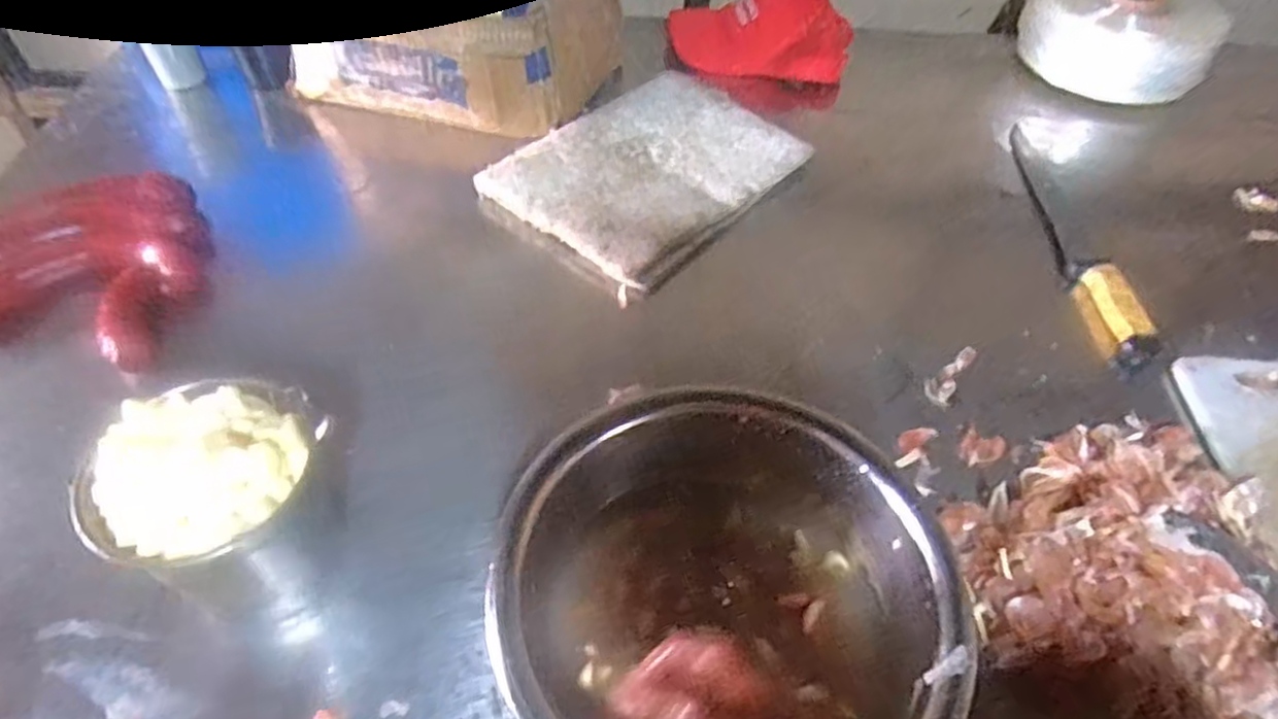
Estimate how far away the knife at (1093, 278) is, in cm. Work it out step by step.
Edge pixels: (1010, 125), (1144, 366)
Actual span across the view: about 31.7 cm
Span in pixels = sqrt((1144 - 1010)^2 + (366 - 125)^2) = 276 px
Focal length: about 740 px
Depth = focal length * actual span / span in pixels = 740 * 31.7 / 276 = 85.0 cm
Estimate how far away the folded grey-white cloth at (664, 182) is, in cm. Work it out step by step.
Edge pixels: (474, 187), (812, 149)
Actual span across the view: about 40.1 cm
Span in pixels = sqrt((812 - 474)^2 + (187 - 149)^2) = 340 px
Depth = focal length * actual span / span in pixels = 740 * 40.1 / 340 = 87.3 cm
